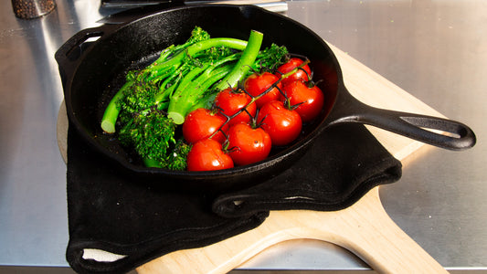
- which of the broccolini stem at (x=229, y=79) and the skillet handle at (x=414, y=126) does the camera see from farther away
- Of the broccolini stem at (x=229, y=79) and the skillet handle at (x=414, y=126), the more remote from the camera is the broccolini stem.
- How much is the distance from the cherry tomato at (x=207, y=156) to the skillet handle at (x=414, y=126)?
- The distance of the cherry tomato at (x=207, y=156) from the skillet handle at (x=414, y=126) is about 7.0 inches.
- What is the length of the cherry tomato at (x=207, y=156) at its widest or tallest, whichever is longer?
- In the real world, the longest dimension of the cherry tomato at (x=207, y=156) is about 1.5 inches.
